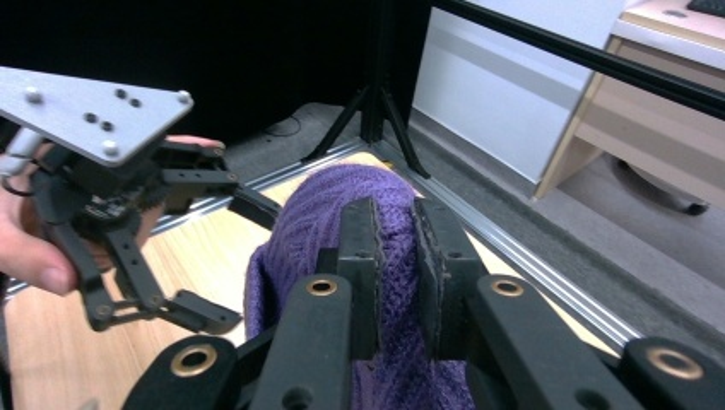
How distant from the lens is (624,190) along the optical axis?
1.615m

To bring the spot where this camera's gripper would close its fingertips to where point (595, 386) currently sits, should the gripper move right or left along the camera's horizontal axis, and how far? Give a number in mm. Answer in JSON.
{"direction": "right", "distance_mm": 22}

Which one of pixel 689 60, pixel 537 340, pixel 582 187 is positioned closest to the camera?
pixel 537 340

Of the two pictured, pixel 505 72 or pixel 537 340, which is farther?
pixel 505 72

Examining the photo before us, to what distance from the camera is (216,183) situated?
25.3 centimetres

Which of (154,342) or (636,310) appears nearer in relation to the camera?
(154,342)

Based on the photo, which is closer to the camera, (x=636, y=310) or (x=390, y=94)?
(x=636, y=310)

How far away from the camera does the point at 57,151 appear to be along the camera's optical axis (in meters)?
0.180

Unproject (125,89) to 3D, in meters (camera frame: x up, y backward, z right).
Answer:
(0.060, -0.191, -0.123)

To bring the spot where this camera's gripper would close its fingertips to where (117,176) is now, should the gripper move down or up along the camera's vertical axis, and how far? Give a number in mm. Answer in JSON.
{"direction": "up", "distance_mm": 22}

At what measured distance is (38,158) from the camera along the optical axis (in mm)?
180

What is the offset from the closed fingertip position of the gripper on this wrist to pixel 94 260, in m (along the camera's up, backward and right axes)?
(-0.022, -0.079, -0.147)

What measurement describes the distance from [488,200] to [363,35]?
38.12 inches

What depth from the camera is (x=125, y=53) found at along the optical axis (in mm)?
1176

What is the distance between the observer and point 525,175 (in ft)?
5.094

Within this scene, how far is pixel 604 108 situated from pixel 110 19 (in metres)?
1.577

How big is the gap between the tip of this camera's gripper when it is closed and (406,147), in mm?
1507

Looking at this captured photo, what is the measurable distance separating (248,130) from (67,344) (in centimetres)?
138.0

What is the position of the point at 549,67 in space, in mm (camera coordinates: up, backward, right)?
(478, -1284, 653)

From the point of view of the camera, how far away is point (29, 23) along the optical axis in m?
0.989

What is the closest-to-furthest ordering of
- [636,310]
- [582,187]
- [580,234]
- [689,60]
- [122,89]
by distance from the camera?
[122,89] < [689,60] < [636,310] < [580,234] < [582,187]

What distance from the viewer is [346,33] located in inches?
66.63

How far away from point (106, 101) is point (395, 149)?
1625 millimetres

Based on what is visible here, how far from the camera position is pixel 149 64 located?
4.078 feet

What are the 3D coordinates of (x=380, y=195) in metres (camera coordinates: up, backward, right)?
(0.003, -0.124, 0.006)

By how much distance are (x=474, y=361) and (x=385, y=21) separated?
1450mm

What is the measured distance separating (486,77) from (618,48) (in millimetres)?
471
